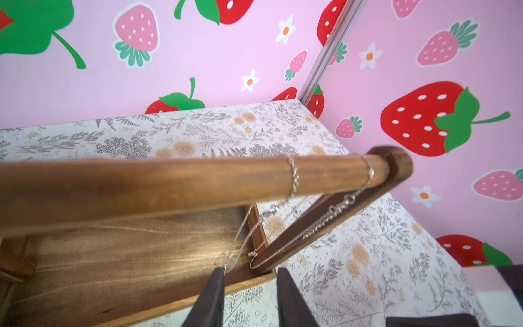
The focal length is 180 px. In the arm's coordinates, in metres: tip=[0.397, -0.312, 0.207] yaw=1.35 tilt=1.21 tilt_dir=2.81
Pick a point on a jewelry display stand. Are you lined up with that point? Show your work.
Jewelry display stand: pixel (124, 229)
Where the gripper would land, going straight down: (212, 314)
Error right in the image ≈ -0.138 m
Error up in the image ≈ 0.088 m
Image right, in the arm's axes = (cos(yaw), sin(yaw)) = (cos(1.35), sin(1.35)) = (0.219, 0.976)
Image up, in the arm's axes = (-sin(yaw), cos(yaw)) = (-0.976, 0.219)
Move = error right * image right + error up * image up = -0.138 * (0.219, 0.976) + 0.088 * (-0.976, 0.219) = (-0.116, -0.115) m
Goal = tip + move = (0.397, -0.312) + (-0.116, -0.115) = (0.281, -0.427) m
Distance to move = sqrt((-0.116)^2 + (-0.115)^2) = 0.163 m
Lined up (within 0.02 m)? 0.163 >= 0.02, so no
